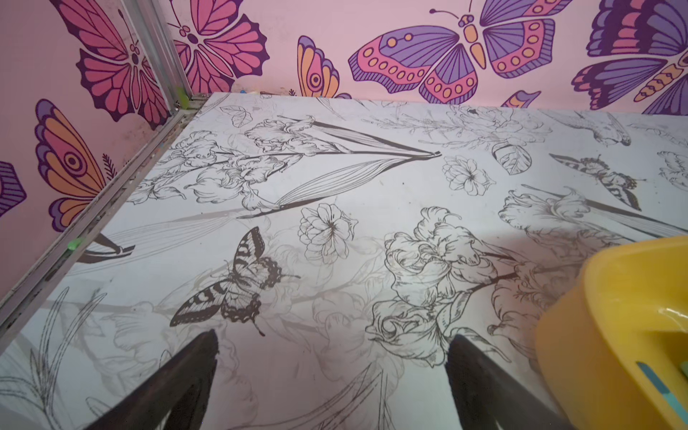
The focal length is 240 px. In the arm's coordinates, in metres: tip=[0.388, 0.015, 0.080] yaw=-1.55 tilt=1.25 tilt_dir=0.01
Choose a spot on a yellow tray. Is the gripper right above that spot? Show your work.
Yellow tray: at (586, 330)
Spot straight below the gripper: (335, 390)
Gap right in the image ≈ 0.126 m
Gap up in the image ≈ 0.013 m
Image right, in the arm's axes = (cos(yaw), sin(yaw)) = (cos(-1.55), sin(-1.55)) = (0.021, -1.000)
Image up, in the arm's axes = (-sin(yaw), cos(yaw)) = (1.000, 0.021)
Move = gap right * image right + gap up * image up = 0.126 * (0.021, -1.000) + 0.013 * (1.000, 0.021) = (0.016, -0.126) m
New position = tip + move = (0.388, 0.015) + (0.016, -0.126) = (0.404, -0.111) m
Distance to move = sqrt(0.016^2 + (-0.126)^2) = 0.127 m
Lined up (within 0.02 m)? 0.127 >= 0.02, so no
